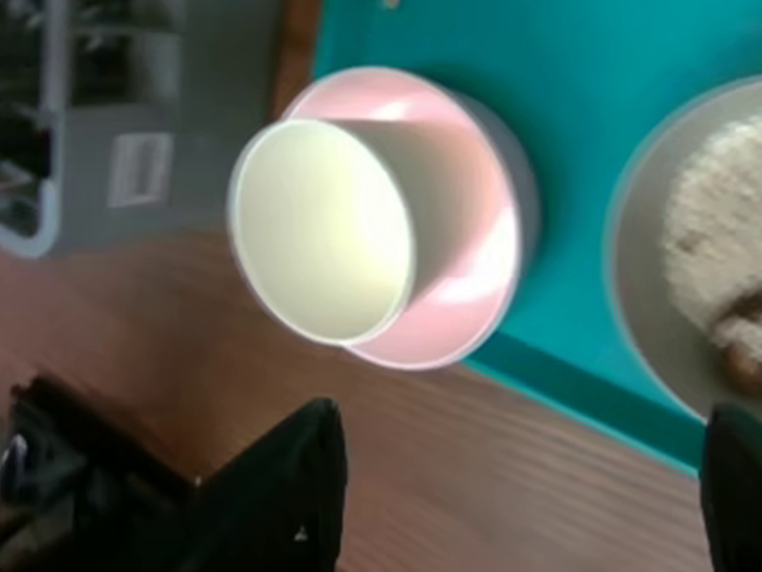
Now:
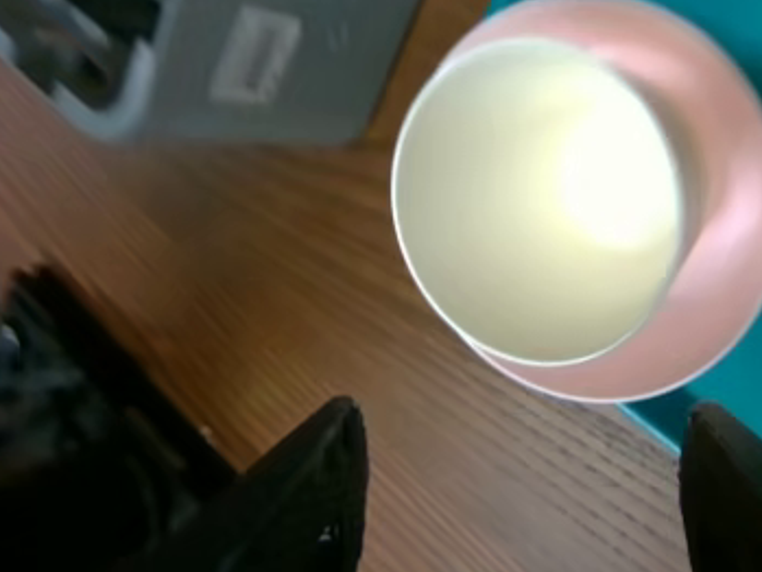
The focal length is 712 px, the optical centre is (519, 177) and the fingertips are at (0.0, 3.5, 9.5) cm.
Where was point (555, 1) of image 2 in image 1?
[327, 82]
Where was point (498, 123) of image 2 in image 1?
[290, 187]
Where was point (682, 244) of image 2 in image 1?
[411, 235]
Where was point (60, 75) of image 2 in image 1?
out of view
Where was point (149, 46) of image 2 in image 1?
[50, 180]
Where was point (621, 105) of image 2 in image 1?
[355, 152]
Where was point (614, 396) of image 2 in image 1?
[445, 354]
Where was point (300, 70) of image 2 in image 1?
[180, 170]
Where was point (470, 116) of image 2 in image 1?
[269, 185]
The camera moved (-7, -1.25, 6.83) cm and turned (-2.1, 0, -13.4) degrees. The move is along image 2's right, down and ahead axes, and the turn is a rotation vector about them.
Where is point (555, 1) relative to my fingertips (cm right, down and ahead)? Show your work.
In image 1: (327, 82)
Lens distortion: small
Without the rotation = (327, 82) rotated by (2.1, 0, 13.4) degrees = (356, 13)
Shift in x = 356 - 555 = -199 px
Pixels from centre = 356 - 519 = -163 px
Depth = (focal length × move right - pixels from centre × move ahead) / shift = (712 × (-7) - (-163) × 6.83) / (-199) = (-4984 - (-1113.29)) / (-199) = -3870.71 / (-199) = 19.5 cm
Right of the camera = (x - centre x) × depth / focal length = (555 - 519) × 19.5 / 712 = 1.0 cm
Down from the camera = (y - centre y) × depth / focal length = (1 - 177) × 19.5 / 712 = -4.8 cm
From the fingertips = (right, down, depth) - fingertips = (1.0, -4.8, 19.5) - (0.0, 3.5, 9.5) = (1.0, -8.3, 10.0) cm
Is that point where the fingertips would close? no
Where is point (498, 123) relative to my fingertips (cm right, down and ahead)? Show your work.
In image 1: (290, 187)
Lens distortion: small
Without the rotation = (290, 187) rotated by (2.1, 0, 13.4) degrees = (297, 108)
Shift in x = 297 - 498 = -201 px
Pixels from centre = 297 - 519 = -222 px
Depth = (focal length × move right - pixels from centre × move ahead) / shift = (712 × (-7) - (-222) × 6.83) / (-201) = (-4984 - (-1516.26)) / (-201) = -3467.74 / (-201) = 17.3 cm
Right of the camera = (x - centre x) × depth / focal length = (498 - 519) × 17.3 / 712 = -0.5 cm
Down from the camera = (y - centre y) × depth / focal length = (123 - 177) × 17.3 / 712 = -1.3 cm
From the fingertips = (right, down, depth) - fingertips = (-0.5, -1.3, 17.3) - (0.0, 3.5, 9.5) = (-0.5, -4.8, 7.8) cm
Is that point where the fingertips would close? no
